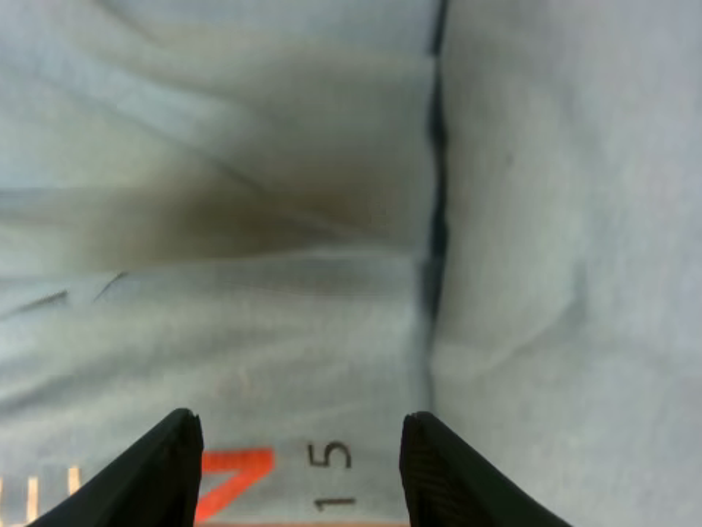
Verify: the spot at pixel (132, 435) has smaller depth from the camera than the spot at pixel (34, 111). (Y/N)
N
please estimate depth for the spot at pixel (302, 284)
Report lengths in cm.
14.9 cm
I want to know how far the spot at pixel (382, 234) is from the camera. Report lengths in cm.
14.7 cm
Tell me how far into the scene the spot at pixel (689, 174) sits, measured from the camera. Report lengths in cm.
14.9 cm
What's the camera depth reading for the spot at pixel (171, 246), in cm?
14.3 cm
